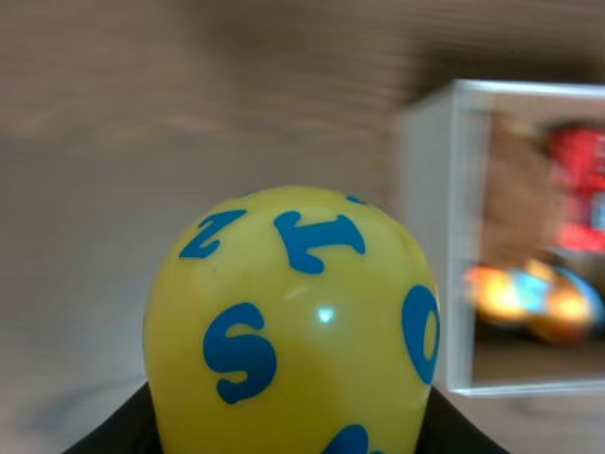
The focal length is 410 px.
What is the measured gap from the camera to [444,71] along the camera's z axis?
13.67 inches

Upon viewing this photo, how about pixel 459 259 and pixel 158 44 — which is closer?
pixel 459 259

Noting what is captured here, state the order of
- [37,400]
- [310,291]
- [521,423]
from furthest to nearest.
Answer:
1. [521,423]
2. [37,400]
3. [310,291]

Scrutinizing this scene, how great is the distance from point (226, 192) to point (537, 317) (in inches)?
10.15

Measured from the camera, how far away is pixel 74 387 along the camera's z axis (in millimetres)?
303

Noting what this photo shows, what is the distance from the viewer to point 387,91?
33.8 centimetres

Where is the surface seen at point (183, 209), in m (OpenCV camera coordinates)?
(-0.092, -0.013, 0.312)

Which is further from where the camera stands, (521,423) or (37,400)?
(521,423)

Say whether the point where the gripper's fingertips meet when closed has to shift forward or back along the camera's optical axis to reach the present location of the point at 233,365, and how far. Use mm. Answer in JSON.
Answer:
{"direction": "back", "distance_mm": 36}

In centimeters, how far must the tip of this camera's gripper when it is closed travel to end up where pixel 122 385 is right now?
26.9

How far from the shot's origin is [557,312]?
0.315 m

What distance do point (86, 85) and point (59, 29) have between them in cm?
4.3

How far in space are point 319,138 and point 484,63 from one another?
15.8 cm

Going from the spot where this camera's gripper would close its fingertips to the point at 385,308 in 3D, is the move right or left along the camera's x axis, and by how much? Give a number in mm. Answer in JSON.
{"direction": "right", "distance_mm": 19}

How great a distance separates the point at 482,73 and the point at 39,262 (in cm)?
38.6

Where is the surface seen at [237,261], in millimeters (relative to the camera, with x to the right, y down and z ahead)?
(-10, 5, 63)

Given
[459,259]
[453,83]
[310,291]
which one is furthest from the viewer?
[453,83]

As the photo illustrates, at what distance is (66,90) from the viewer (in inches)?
11.43

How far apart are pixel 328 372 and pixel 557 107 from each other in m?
0.305

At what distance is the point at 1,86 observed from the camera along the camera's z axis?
0.924 feet

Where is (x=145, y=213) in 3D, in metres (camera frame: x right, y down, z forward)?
(-0.120, -0.010, 0.306)

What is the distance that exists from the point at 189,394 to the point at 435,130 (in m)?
0.251

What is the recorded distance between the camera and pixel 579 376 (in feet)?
0.903

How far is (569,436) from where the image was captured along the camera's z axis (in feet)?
1.281

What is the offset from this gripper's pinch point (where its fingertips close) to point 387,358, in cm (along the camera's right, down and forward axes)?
(1.9, -1.4, -3.2)

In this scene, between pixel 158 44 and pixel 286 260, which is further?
pixel 158 44

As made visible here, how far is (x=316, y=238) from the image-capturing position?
0.066 meters
